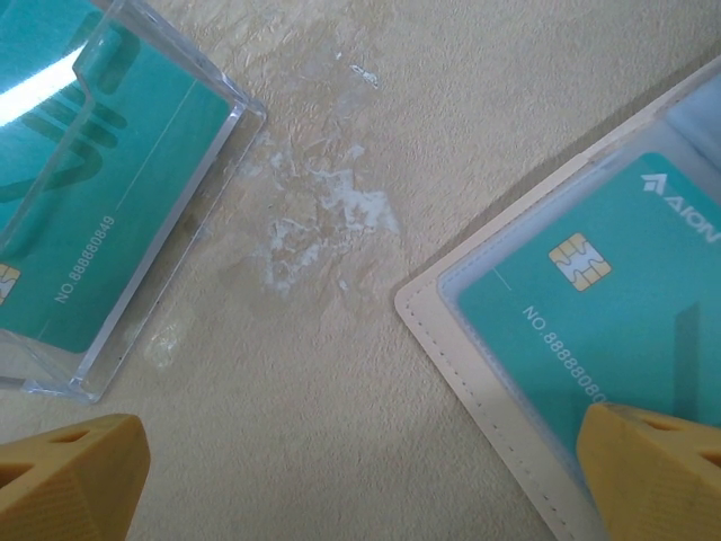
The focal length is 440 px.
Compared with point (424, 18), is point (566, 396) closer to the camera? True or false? True.
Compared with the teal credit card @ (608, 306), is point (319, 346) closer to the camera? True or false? False.
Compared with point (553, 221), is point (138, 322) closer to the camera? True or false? False.
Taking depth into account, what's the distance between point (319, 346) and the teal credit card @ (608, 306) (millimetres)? 71
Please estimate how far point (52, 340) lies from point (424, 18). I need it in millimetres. 144
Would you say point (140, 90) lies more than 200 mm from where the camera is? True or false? False.
